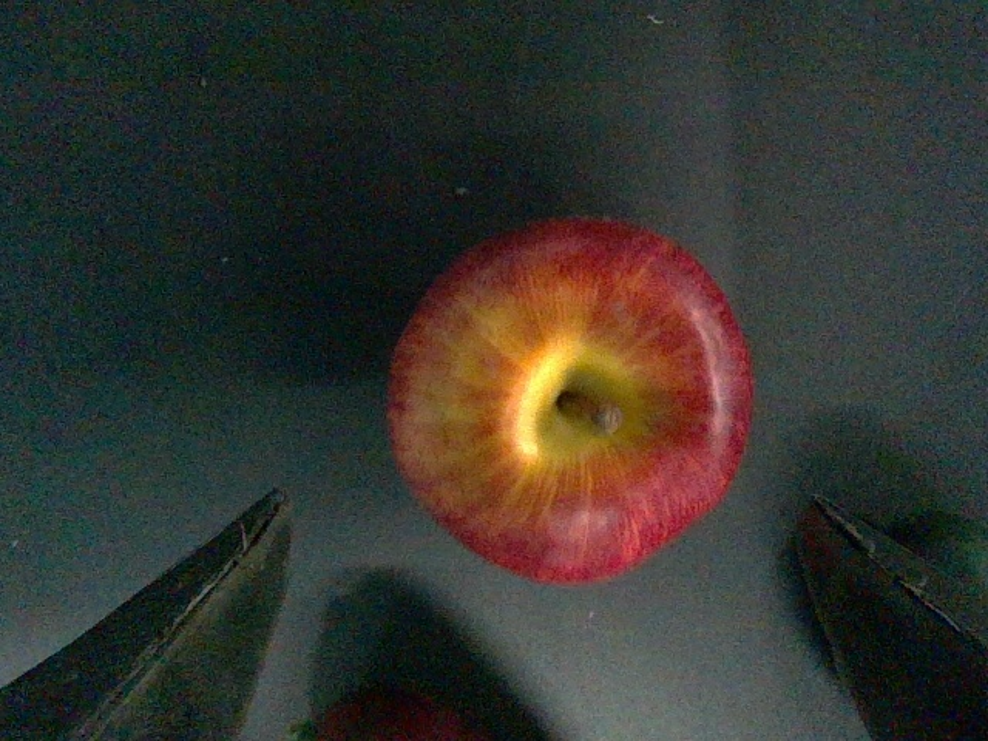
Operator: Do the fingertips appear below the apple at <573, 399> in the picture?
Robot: Yes.
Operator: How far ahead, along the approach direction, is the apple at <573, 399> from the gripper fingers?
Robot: 2.0 cm.
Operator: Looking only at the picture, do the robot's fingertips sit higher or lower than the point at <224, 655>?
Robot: Higher.
